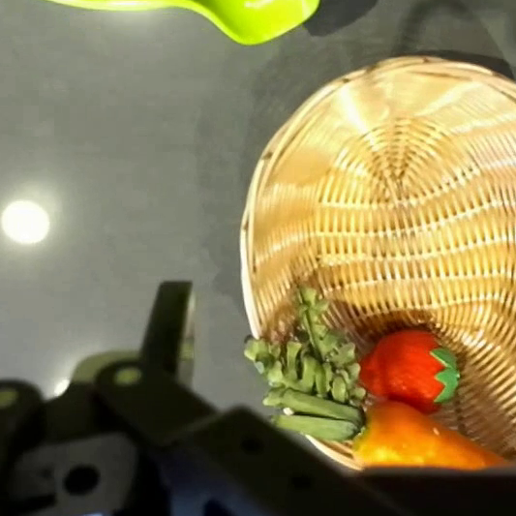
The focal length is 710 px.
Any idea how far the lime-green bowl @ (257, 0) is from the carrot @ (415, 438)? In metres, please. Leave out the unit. 0.211
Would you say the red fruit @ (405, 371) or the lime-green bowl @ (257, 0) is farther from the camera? red fruit
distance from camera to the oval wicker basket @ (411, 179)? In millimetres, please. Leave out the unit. 351
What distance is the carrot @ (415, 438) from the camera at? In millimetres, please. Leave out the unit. 334
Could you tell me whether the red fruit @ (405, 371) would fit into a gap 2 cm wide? No.
